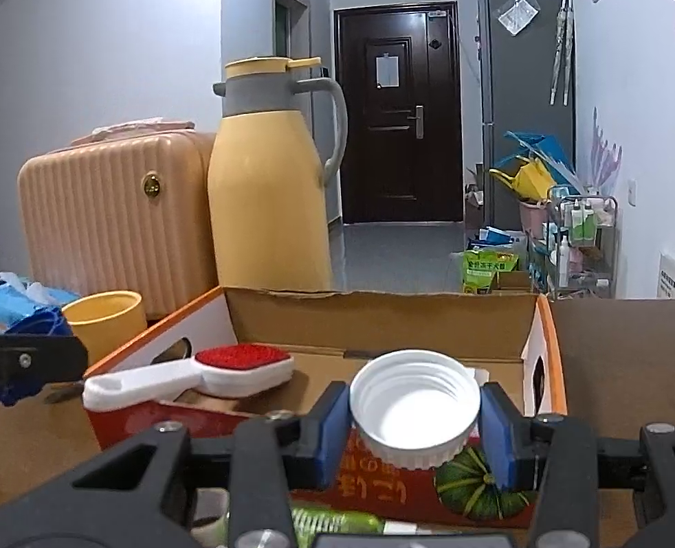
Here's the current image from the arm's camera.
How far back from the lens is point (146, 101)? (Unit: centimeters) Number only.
285.5
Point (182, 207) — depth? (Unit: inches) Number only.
22.6
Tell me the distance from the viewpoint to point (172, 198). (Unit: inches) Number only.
22.4
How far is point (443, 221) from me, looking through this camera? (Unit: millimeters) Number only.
4712
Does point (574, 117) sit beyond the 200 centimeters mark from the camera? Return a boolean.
true
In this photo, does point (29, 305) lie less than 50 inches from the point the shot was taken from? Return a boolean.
true
